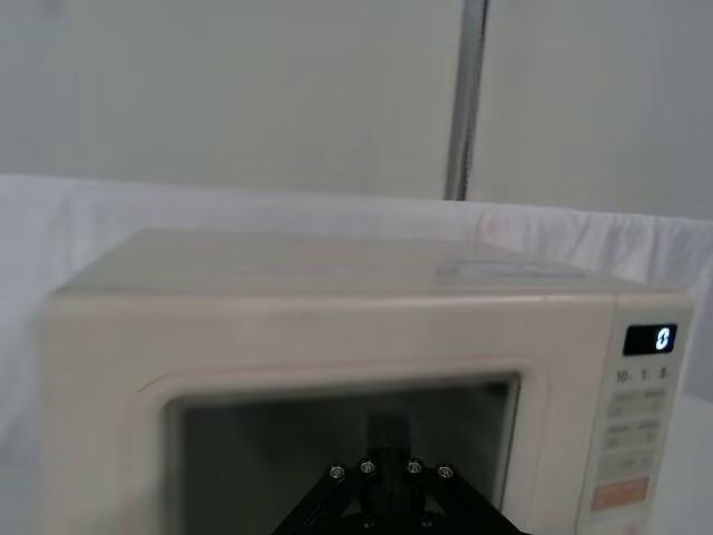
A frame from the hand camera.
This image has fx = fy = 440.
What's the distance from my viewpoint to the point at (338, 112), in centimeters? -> 78.2
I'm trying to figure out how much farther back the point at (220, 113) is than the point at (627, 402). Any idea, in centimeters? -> 38.9
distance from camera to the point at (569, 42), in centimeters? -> 86.1
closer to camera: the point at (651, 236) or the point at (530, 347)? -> point at (530, 347)
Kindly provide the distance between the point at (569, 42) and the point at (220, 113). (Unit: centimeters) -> 68.5
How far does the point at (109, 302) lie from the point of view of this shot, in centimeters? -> 20.8
